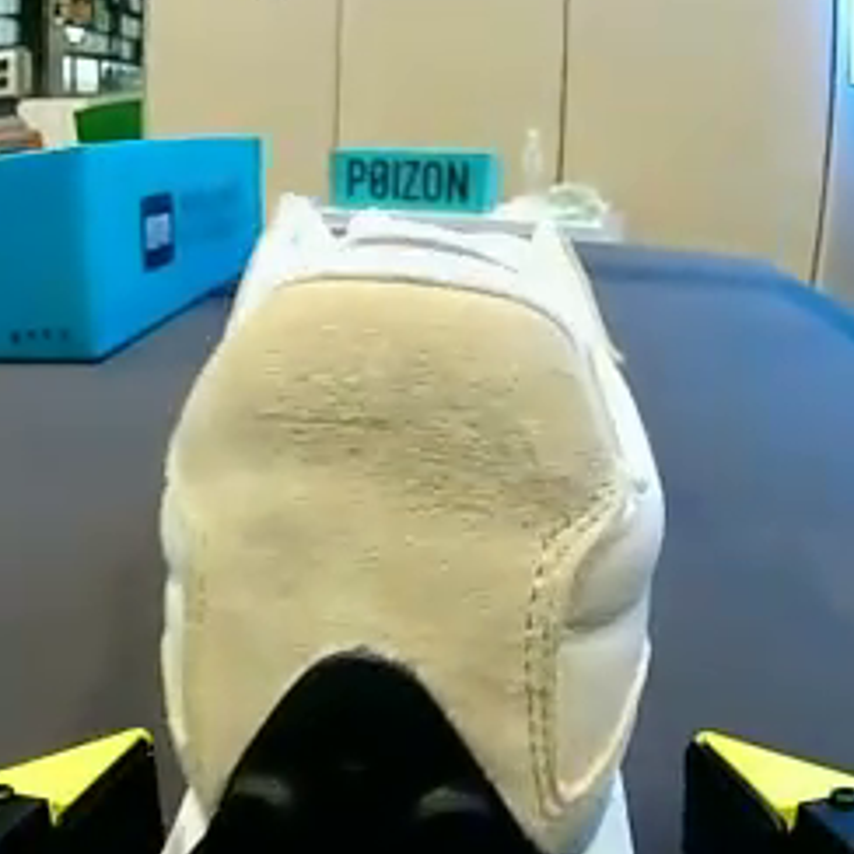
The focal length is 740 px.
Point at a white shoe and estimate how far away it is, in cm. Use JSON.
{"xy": [414, 481], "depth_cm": 8.5}
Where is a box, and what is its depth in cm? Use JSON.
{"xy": [40, 253], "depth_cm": 41.2}
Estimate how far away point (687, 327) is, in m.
0.567
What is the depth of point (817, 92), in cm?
172.8
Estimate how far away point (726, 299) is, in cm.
69.1
